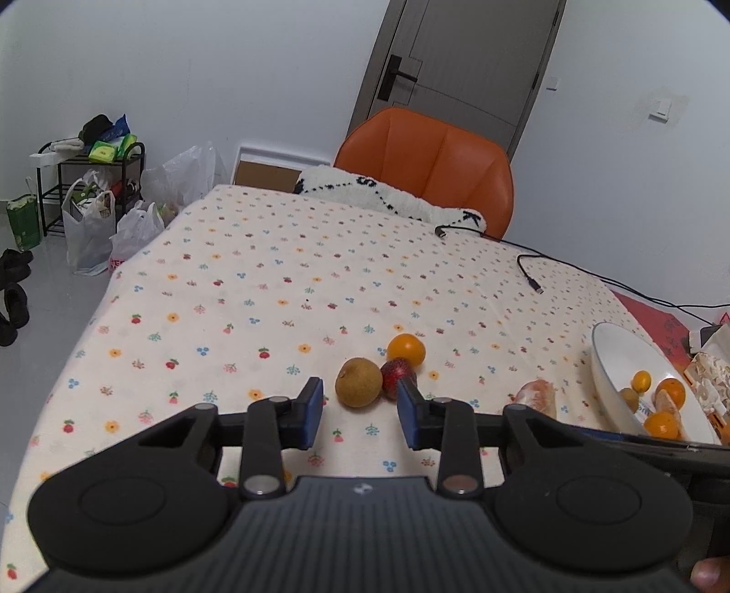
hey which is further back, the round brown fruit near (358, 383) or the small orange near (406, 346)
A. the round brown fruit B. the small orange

B.

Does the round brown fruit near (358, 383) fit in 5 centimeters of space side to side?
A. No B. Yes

B.

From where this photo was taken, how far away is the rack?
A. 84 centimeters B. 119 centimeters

B.

